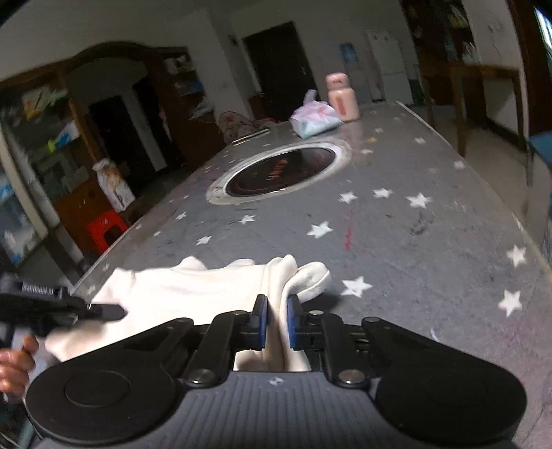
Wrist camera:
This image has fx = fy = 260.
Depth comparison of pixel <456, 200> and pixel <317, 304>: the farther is pixel <456, 200>.
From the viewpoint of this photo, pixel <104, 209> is 194.1 centimetres away.
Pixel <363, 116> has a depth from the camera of 70.6 centimetres.
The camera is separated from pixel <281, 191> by 41.3 centimetres.
